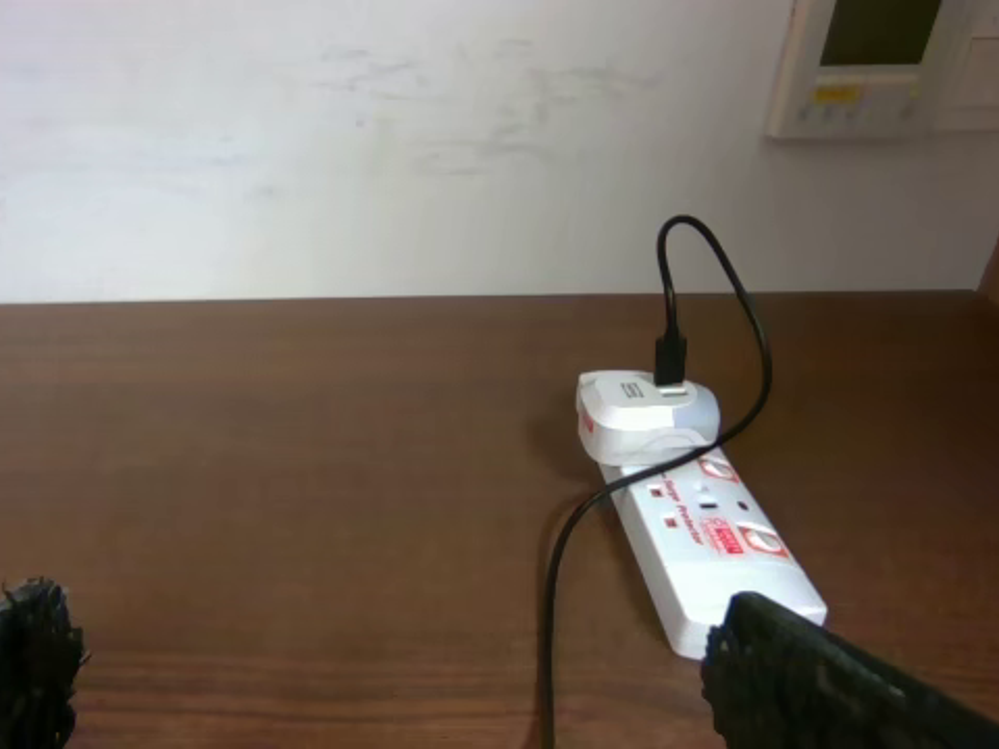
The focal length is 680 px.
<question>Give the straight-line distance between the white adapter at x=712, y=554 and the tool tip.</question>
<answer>approx. 25.6 centimeters</answer>
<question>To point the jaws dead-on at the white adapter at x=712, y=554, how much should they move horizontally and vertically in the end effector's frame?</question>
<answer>right 14.0 centimeters / down 12.9 centimeters</answer>
